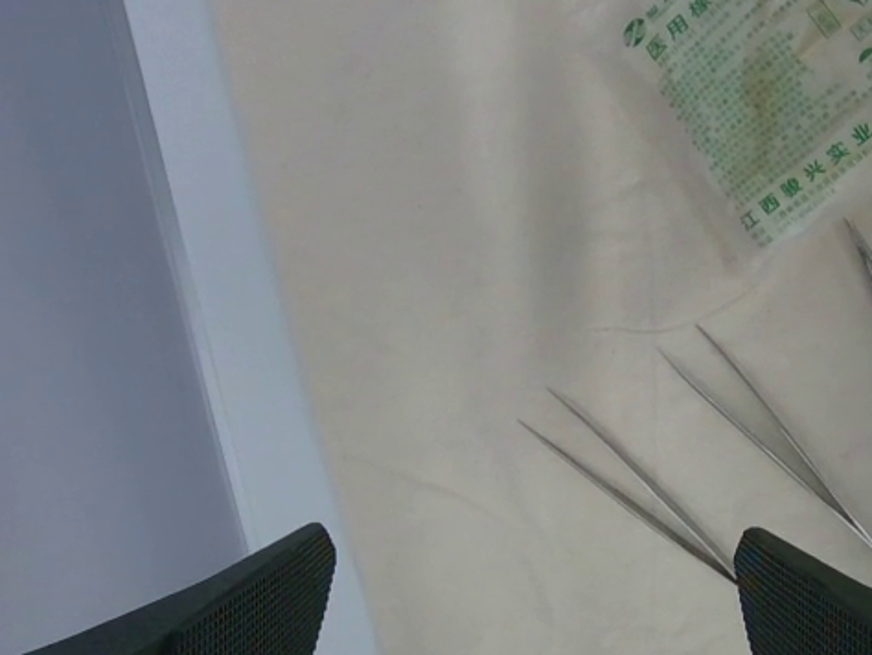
1. Should the white printed packet be slid right or left to be centred horizontally, assuming the camera doesn't move?
a: right
b: left
b
2. Would the fingertips stop short of the white printed packet with the gripper advancing 5 cm?
a: Yes
b: No
a
